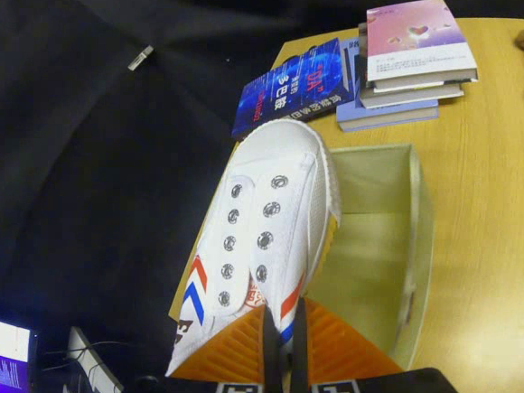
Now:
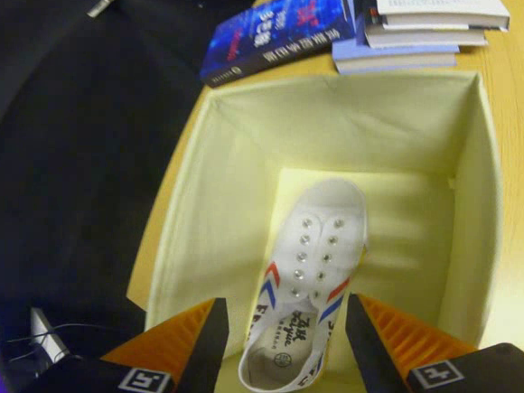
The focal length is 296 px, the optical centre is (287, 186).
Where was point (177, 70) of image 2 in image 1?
[212, 122]
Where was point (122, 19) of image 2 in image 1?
[158, 72]
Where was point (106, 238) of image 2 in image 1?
[147, 267]
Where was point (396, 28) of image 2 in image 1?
[384, 91]
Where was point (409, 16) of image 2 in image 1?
[393, 80]
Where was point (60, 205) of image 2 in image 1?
[106, 237]
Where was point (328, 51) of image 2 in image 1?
[333, 113]
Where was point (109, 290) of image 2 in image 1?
[147, 313]
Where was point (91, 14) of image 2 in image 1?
[131, 67]
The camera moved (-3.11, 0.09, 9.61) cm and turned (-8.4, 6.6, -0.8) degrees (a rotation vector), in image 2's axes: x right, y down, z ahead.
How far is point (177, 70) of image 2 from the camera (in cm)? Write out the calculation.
In image 1: (212, 122)
Lens distortion: too large to triangulate
Depth ≈ 79.5 cm
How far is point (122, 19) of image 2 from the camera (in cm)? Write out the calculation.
In image 1: (158, 72)
Lens distortion: too large to triangulate
Depth ≈ 62.4 cm
